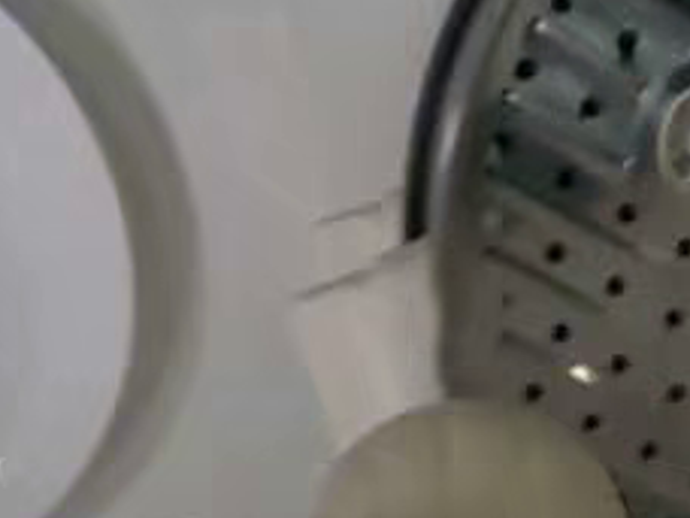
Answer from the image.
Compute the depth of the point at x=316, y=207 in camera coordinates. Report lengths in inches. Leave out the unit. 18.7
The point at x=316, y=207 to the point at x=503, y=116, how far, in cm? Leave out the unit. 16.3
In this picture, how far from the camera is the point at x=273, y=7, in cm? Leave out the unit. 45.4
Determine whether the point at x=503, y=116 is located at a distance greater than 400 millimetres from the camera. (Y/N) N.
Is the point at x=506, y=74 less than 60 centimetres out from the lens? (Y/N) Y.
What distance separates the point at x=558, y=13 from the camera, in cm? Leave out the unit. 32.0
